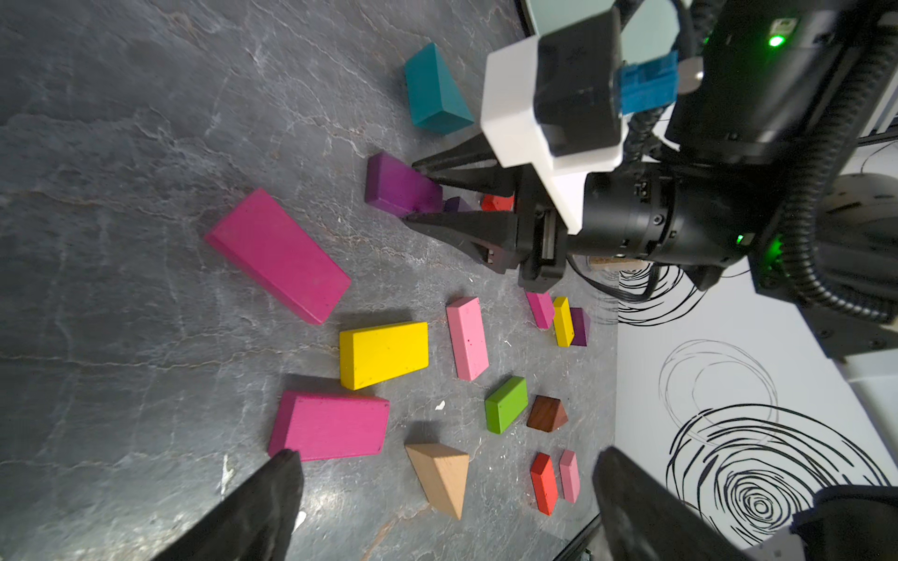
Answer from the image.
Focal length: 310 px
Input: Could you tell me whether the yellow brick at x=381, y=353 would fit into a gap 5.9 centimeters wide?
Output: yes
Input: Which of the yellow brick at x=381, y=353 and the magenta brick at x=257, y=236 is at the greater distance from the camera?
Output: yellow brick
